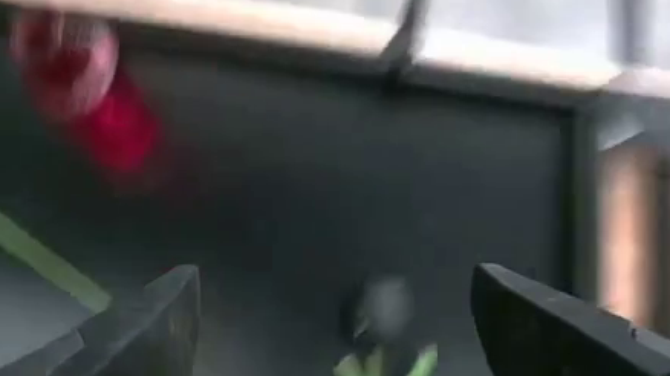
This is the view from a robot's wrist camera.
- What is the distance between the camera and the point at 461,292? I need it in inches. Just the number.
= 14.0
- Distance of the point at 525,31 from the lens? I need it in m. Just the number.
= 0.429
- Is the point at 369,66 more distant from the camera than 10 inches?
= Yes.
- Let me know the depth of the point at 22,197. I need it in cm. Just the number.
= 35.6
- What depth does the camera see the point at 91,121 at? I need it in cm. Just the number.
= 29.8
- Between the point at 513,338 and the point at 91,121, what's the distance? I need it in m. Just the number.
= 0.286
